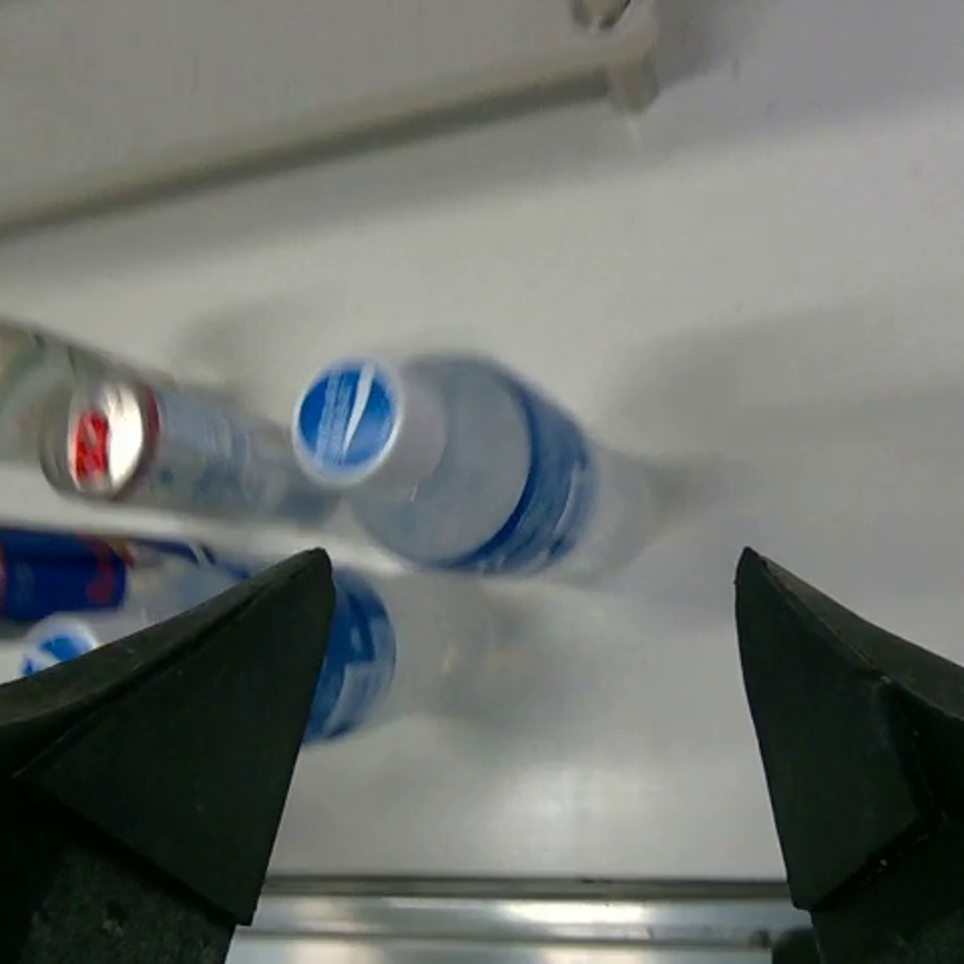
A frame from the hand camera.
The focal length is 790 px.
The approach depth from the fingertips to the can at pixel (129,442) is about 11.2 centimetres.
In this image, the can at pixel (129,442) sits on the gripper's left.
